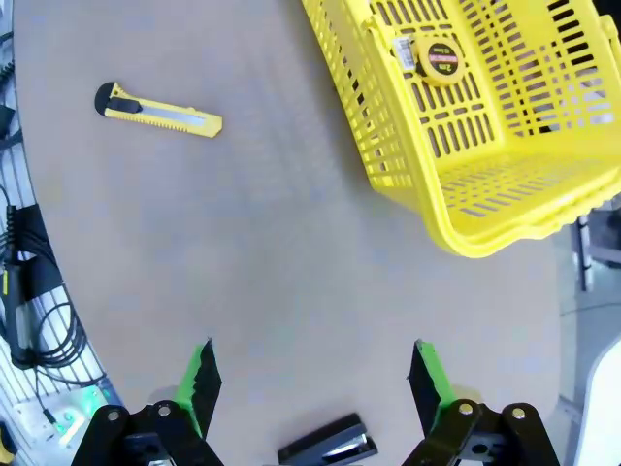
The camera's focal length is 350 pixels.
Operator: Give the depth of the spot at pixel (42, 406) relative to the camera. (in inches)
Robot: 17.3 inches or so.
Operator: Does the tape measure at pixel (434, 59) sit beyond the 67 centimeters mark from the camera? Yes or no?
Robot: No.
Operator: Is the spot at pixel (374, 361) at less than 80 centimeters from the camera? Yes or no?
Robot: Yes.
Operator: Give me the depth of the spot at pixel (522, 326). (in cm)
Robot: About 41.6 centimeters.
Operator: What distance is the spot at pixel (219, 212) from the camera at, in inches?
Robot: The spot at pixel (219, 212) sits about 13.4 inches away.
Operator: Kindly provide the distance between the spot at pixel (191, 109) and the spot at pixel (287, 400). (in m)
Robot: I'd say 0.331 meters.
